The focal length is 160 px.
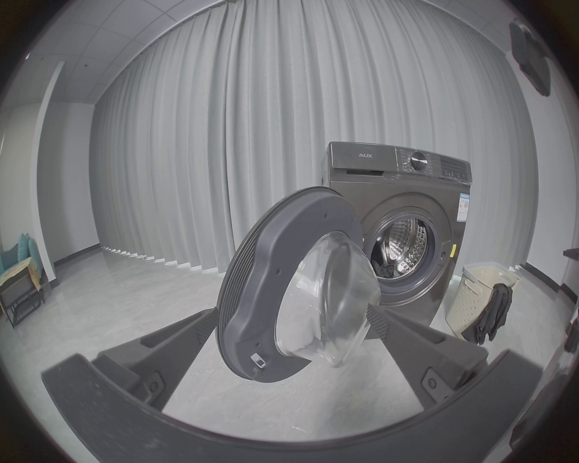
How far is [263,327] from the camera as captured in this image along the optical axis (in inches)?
7.87

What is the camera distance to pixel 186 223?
119.8 cm

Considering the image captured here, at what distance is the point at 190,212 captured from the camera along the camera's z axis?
1166mm

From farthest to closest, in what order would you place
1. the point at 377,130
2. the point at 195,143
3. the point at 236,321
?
the point at 195,143 → the point at 377,130 → the point at 236,321

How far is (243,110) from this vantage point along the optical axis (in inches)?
34.45

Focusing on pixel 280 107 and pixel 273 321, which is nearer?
pixel 273 321

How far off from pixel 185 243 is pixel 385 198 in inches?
58.60

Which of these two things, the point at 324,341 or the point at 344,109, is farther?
the point at 344,109

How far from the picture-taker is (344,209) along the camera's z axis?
1.026 feet

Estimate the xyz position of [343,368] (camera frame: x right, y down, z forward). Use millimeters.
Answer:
(222, 568, 495)

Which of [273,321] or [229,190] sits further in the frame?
[229,190]

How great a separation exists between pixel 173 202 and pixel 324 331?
1.499 m

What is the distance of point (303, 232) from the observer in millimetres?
228

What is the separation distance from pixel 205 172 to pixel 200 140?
259 millimetres

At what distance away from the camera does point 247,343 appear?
18.6 cm

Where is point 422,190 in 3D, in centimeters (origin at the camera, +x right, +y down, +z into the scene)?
(44.5, -13.3, 41.5)

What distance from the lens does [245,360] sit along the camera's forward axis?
18.7cm

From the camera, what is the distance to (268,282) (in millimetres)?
194

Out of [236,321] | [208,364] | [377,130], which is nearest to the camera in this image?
[236,321]

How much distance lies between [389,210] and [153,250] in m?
2.106

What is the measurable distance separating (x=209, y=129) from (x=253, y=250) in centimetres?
119.3

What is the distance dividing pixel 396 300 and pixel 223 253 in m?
1.156

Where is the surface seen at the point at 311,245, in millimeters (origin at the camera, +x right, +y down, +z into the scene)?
(34, 23, 245)
